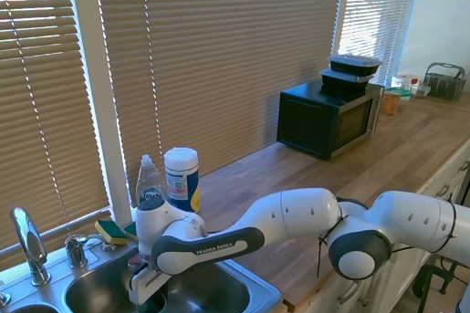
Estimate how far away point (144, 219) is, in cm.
87.9
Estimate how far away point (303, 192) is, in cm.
78.3
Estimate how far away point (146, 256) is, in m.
0.929
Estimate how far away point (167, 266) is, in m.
0.810
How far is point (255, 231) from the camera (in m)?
0.770
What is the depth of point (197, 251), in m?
0.792
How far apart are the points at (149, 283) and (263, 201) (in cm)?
37.9
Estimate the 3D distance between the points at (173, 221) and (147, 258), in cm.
12.7
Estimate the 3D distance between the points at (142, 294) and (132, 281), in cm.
5.1
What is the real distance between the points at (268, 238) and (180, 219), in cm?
22.5
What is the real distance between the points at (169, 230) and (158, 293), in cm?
25.2
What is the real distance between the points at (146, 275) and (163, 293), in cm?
13.4
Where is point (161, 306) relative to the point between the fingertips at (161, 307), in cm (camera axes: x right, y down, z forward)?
0.5, -0.8, -1.8
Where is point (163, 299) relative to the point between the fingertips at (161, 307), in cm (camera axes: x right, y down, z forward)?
1.0, -2.6, -1.8
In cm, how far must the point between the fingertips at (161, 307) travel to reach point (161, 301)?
3.4
